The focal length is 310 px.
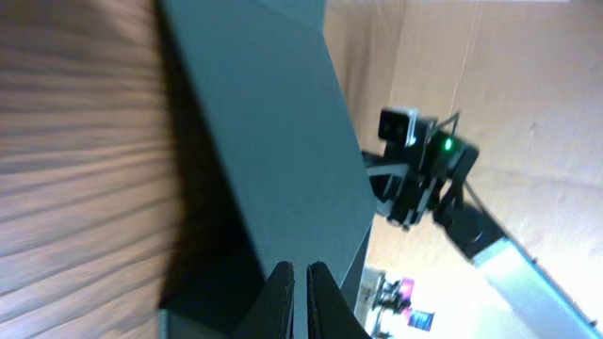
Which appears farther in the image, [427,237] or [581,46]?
[427,237]

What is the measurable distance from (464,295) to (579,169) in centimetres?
46.2

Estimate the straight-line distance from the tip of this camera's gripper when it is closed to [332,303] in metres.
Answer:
0.030

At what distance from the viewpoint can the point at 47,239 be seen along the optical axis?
10.3 centimetres

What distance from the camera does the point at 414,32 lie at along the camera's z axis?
0.801 meters

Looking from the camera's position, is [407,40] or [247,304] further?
[407,40]

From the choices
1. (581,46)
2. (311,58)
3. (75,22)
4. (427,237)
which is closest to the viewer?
(75,22)

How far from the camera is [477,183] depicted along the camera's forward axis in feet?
2.738

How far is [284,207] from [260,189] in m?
0.019

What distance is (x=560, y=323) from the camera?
38.5 cm

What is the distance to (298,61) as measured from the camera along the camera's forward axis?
22.3 cm

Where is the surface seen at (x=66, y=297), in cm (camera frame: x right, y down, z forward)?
(-8.9, 4.7, 11.3)

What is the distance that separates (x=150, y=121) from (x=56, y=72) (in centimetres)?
4.0

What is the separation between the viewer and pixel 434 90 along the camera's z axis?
0.816 m

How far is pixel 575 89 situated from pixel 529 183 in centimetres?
24.2

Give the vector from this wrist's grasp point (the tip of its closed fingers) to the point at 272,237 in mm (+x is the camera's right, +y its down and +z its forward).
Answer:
(-14, -1, 51)

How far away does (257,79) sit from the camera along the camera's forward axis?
17.0 cm

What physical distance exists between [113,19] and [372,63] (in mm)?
511

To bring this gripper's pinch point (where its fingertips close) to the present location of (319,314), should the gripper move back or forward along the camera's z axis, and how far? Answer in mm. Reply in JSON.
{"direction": "back", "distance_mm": 33}

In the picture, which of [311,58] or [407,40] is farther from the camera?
[407,40]

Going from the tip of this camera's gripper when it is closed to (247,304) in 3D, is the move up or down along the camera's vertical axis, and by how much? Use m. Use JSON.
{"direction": "down", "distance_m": 0.040}

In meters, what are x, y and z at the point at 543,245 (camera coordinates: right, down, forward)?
(0.646, 0.203, 0.819)

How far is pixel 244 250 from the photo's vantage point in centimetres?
22.4

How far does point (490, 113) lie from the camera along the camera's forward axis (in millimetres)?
785

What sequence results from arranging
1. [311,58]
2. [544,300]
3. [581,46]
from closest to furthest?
[311,58]
[544,300]
[581,46]

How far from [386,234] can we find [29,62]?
0.969 meters

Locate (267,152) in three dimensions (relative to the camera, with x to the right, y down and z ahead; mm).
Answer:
(-19, -9, 161)
